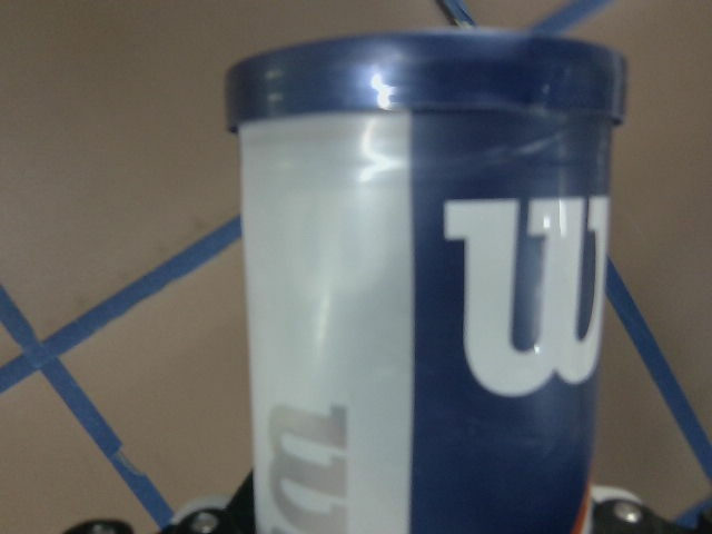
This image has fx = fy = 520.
From the camera, how far is the spot at [418, 87]?
=> ~0.093 m
distance from camera to the spot at [594, 283]?
=> ~0.150 m
Straight-line distance, the spot at [18, 384] to the spot at [418, 87]?
=> ~0.232 m
In terms of depth, which comes first from the camera: the spot at [532, 65] or the spot at [18, 384]?
=> The spot at [532, 65]
Along the viewing direction, how far away is the spot at [235, 223]?
=> ~0.231 m
Estimate depth: the spot at [22, 276].
=> ~0.227 m
Tell me how far it is between the spot at [235, 223] and the spot at [659, 46].
=> ~0.208 m
